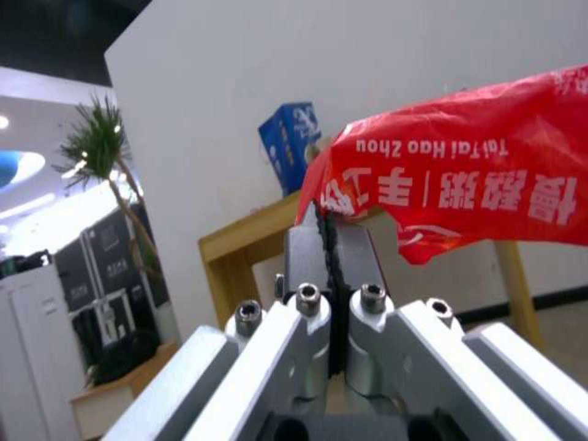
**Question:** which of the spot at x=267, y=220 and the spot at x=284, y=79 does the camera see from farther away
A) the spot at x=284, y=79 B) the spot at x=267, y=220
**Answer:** A

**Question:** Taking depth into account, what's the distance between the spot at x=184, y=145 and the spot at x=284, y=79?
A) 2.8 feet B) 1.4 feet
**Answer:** A

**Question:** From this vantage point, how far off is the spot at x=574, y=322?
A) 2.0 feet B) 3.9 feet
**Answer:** B

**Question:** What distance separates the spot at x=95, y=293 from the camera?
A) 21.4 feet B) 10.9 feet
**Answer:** B

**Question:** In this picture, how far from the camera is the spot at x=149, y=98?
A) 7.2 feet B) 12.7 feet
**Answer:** A

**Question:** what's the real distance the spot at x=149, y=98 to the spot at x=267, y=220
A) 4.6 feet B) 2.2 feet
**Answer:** A

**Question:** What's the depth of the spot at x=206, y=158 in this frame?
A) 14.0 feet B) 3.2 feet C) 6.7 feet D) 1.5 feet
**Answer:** C

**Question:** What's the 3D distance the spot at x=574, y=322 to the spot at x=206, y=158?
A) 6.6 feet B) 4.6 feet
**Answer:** A

